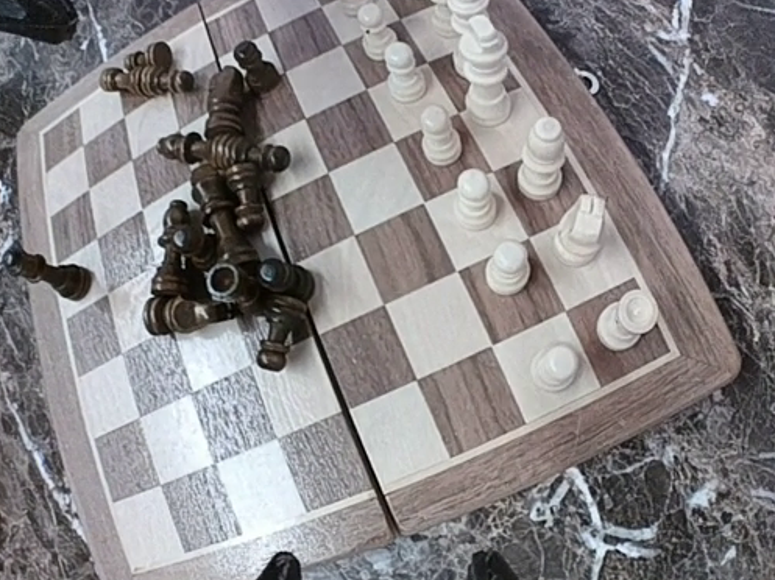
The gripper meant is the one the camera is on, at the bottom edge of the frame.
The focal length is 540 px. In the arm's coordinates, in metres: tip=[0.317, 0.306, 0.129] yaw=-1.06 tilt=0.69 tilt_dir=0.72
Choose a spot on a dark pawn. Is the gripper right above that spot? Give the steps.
Dark pawn: at (261, 74)
Where the gripper would land: (431, 506)
Offset right in the picture ≈ -0.069 m
Offset up in the picture ≈ 0.181 m
Picture right, in the arm's axes = (cos(yaw), sin(yaw)) = (cos(-1.06), sin(-1.06)) = (0.489, -0.872)
Picture up, in the arm's axes = (-sin(yaw), cos(yaw)) = (0.872, 0.489)
Move = offset right × picture right + offset up × picture up = -0.069 × (0.489, -0.872) + 0.181 × (0.872, 0.489) = (0.124, 0.149) m
Target = tip + move = (0.317, 0.306) + (0.124, 0.149) = (0.441, 0.455) m
Distance to move = √(0.124² + 0.149²) = 0.194 m
Lined up (within 0.02 m)? 0.194 ≥ 0.02, so no
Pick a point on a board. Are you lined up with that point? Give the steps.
Board: at (403, 420)
Where the gripper would land: (431, 506)
Offset right in the picture ≈ -0.010 m
Offset up in the picture ≈ 0.032 m
Picture right, in the arm's axes = (cos(yaw), sin(yaw)) = (cos(-1.06), sin(-1.06)) = (0.489, -0.872)
Picture up, in the arm's axes = (-sin(yaw), cos(yaw)) = (0.872, 0.489)
Move = offset right × picture right + offset up × picture up = -0.010 × (0.489, -0.872) + 0.032 × (0.872, 0.489) = (0.023, 0.024) m
Target = tip + move = (0.317, 0.306) + (0.023, 0.024) = (0.340, 0.330) m
Distance to move = √(0.023² + 0.024²) = 0.033 m
Lined up (within 0.02 m)? 0.033 ≥ 0.02, so no
